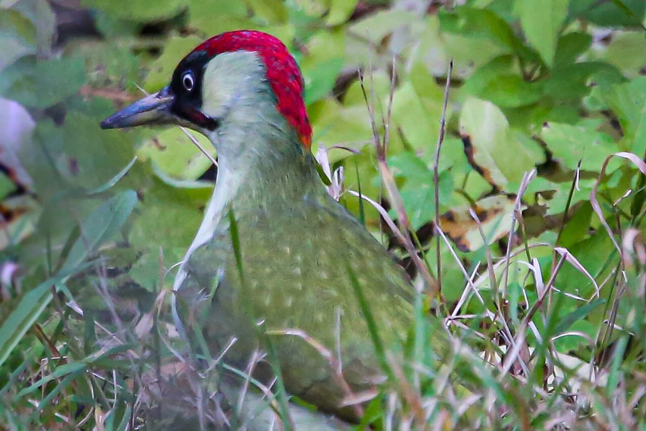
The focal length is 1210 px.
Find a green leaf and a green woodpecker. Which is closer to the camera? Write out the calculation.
Green leaf: at (484, 29), depth: about 45.1 cm
Green woodpecker: at (275, 224), depth: about 38.7 cm
Comparison: 38.7 < 45.1
Closer: green woodpecker
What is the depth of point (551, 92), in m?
0.460
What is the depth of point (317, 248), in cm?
37.8
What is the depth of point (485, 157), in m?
0.448
